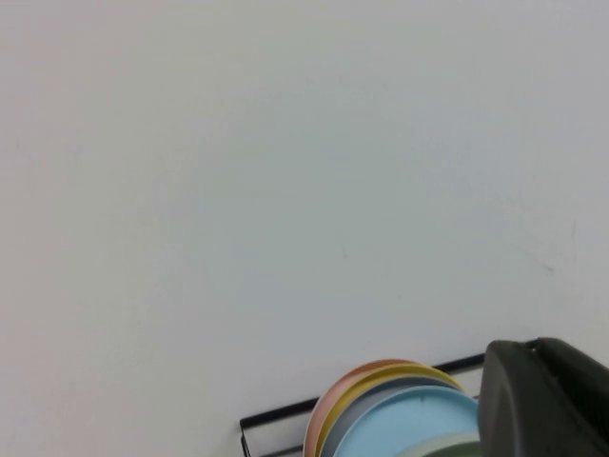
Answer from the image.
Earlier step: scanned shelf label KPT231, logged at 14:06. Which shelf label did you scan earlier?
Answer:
KPT231
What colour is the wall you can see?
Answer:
White
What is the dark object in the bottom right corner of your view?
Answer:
Probably part of my gripper
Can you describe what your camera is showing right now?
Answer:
Several round, plate-like items in different colours stand in a black rack against a plain wall, with a dark gripper part at the lower right.
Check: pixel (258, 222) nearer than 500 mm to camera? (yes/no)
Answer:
No
